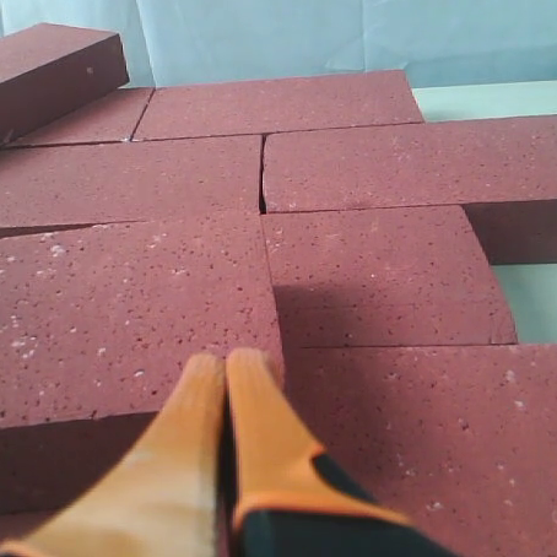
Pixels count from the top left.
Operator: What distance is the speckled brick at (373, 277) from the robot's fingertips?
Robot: Approx. 0.224 metres
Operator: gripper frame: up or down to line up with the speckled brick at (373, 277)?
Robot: Down
